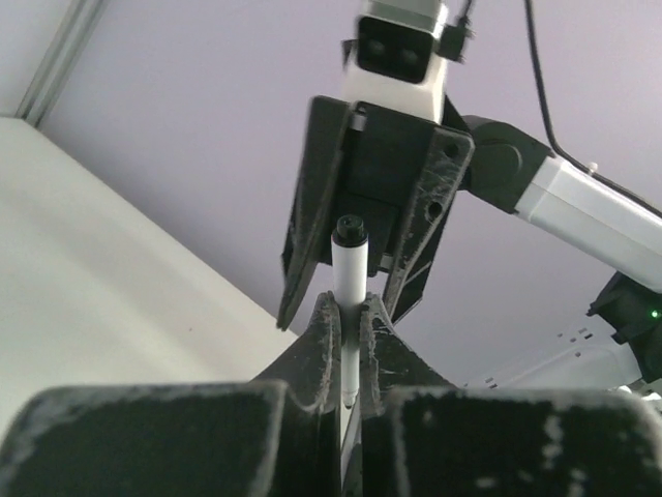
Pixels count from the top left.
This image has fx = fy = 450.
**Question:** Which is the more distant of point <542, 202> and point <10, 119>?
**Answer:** Point <10, 119> lies farther out.

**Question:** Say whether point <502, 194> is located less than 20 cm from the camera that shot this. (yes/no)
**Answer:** no

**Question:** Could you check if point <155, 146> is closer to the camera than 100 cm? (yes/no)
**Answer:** yes

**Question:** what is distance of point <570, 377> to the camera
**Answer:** 40.7 cm.

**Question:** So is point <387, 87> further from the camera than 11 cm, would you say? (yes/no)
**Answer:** yes

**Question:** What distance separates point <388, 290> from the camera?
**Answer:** 21.6 cm.

